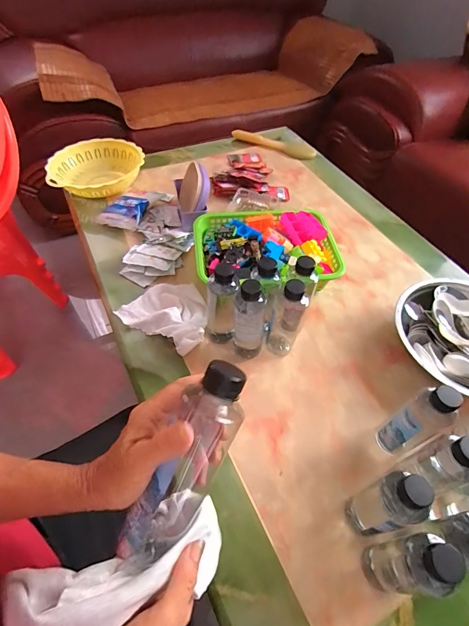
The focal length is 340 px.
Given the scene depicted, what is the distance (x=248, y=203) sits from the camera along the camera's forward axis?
92.4 cm

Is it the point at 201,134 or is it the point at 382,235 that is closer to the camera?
the point at 382,235

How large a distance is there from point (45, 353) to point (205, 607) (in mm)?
938

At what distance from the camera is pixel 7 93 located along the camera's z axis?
1253 mm

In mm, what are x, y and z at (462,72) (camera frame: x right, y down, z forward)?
(921, -968, 1384)

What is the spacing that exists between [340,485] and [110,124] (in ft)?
4.552

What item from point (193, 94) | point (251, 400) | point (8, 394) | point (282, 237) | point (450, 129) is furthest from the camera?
point (193, 94)

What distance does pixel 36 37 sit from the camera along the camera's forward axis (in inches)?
56.72

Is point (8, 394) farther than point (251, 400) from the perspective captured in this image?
Yes

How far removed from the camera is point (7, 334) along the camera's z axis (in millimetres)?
1273

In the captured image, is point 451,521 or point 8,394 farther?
point 8,394

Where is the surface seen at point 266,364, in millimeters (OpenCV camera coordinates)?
(59, 95, 634)

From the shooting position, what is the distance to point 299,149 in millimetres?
1106

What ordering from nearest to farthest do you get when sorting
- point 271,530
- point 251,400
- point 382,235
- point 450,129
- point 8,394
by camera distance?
point 271,530 → point 251,400 → point 382,235 → point 8,394 → point 450,129

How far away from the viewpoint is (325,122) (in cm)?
151.7

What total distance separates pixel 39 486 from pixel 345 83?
1.823 meters

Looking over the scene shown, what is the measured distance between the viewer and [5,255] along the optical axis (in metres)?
1.045

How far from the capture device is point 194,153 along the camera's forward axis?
1.070 m

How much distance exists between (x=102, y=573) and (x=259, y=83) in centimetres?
184.2

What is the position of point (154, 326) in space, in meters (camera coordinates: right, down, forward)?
(-0.152, 0.026, 0.657)

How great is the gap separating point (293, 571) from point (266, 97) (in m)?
1.724

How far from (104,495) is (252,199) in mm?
811

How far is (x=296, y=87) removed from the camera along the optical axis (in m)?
1.592
